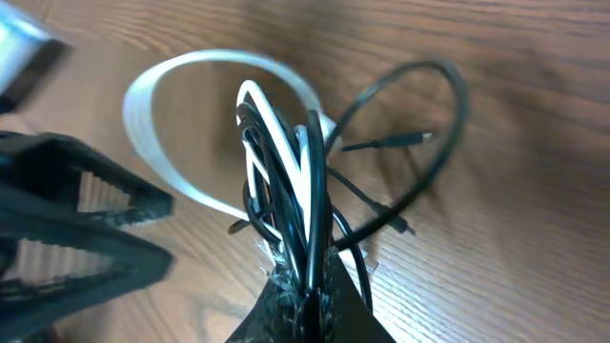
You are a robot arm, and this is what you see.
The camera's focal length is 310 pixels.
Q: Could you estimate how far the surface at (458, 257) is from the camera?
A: Maybe 18.4cm.
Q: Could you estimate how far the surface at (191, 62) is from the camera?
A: Maybe 35.8cm.
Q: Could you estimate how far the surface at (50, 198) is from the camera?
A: Maybe 18.5cm.
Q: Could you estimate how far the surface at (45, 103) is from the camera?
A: Maybe 55.2cm.
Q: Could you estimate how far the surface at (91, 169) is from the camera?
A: Maybe 19.1cm.
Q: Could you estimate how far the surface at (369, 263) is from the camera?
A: Maybe 20.9cm.
